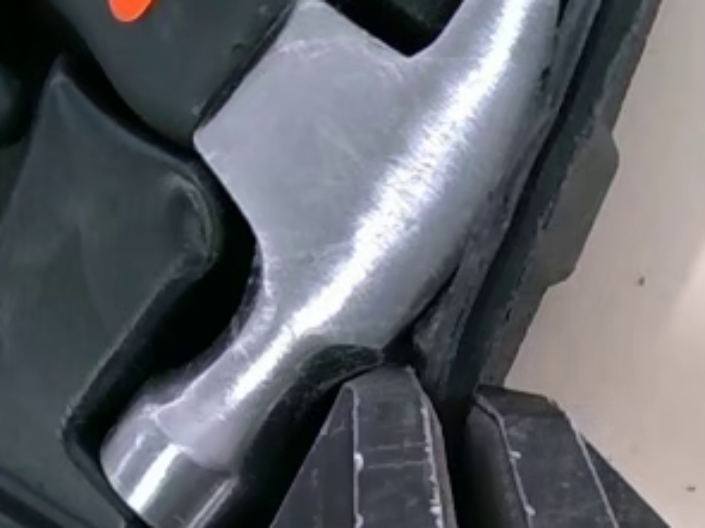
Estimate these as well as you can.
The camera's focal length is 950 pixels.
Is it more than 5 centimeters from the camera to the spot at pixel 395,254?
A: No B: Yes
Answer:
B: Yes
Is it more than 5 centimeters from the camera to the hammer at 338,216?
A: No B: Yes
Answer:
B: Yes
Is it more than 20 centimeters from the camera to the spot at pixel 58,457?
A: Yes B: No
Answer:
B: No
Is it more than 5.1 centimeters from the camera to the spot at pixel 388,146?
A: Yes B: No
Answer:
A: Yes
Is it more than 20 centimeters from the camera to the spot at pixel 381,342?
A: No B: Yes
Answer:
A: No
